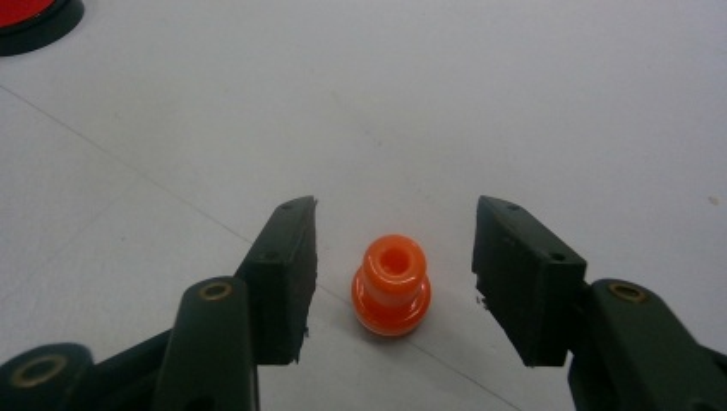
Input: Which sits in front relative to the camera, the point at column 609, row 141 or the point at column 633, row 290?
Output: The point at column 633, row 290, I think.
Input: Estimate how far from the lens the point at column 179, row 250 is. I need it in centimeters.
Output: Approximately 14.8 centimetres.
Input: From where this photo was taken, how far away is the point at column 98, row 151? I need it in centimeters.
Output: 17.6 centimetres.
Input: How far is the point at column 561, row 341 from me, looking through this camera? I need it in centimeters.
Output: About 7.3 centimetres from the camera.
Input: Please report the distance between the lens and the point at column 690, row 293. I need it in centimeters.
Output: Roughly 13.7 centimetres from the viewpoint.
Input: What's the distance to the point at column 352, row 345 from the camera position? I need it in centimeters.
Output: That's 12.9 centimetres.
